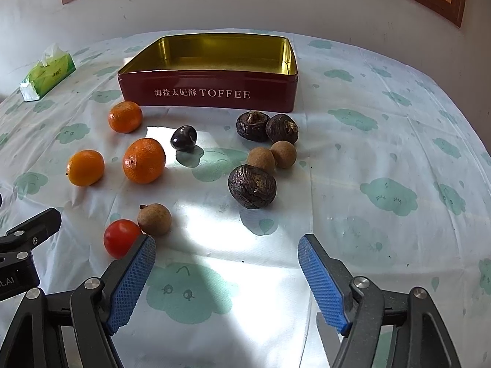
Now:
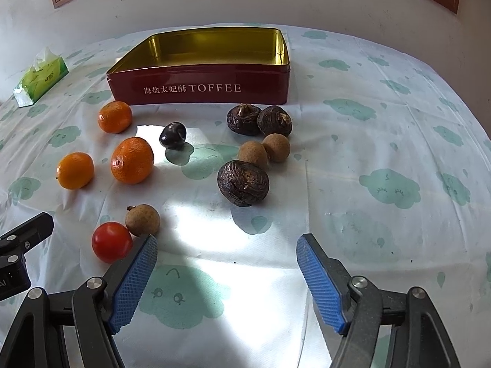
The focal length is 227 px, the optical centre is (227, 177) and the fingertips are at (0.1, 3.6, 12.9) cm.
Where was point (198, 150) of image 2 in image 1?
[208, 153]
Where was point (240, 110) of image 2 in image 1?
[250, 117]
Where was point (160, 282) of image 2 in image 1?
[170, 280]
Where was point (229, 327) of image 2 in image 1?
[237, 323]
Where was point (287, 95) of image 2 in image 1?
[294, 104]
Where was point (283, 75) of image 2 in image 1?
[291, 85]
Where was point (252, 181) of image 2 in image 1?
[261, 185]
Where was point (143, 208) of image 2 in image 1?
[156, 207]
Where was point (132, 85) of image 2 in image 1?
[142, 87]
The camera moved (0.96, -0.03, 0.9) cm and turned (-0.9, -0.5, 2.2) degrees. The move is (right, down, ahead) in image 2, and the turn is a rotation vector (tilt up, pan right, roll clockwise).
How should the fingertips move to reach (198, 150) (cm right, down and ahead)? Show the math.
In image 1: (208, 153)
Lens distortion: small
Corrected for the turn = (208, 153) rotated by (0.9, 0.5, -2.2) degrees = (209, 150)
Disparity in x = 209 - 198 = 11 px
Pixels from centre = 209 - 227 = -18 px
Depth = (focal length · move right - pixels from centre · move ahead) / disparity = (227 · 0.96 - (-18) · 0.9) / 11 = (217.92 - (-16.2)) / 11 = 234.12 / 11 = 21.3 cm
Right of the camera = (x - centre x) · depth / focal length = (198 - 227) · 21.3 / 227 = -2.7 cm
Down from the camera = (y - centre y) · depth / focal length = (150 - 177) · 21.3 / 227 = -2.5 cm
Offset = (right, down, depth) - fingertips = (-2.7, -2.5, 21.3) - (0.1, 3.6, 12.9) = (-2.8, -6.1, 8.4) cm
Between the fingers? no
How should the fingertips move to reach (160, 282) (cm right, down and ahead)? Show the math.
In image 1: (170, 280)
Lens distortion: too large to triangulate
Depth by eye ≈ 13.8 cm
Right of the camera ≈ -4.6 cm
Down from the camera ≈ 7.2 cm
Offset = (right, down, depth) - fingertips = (-4.6, 7.2, 13.8) - (0.1, 3.6, 12.9) = (-4.7, 3.6, 0.9) cm
Between the fingers? no
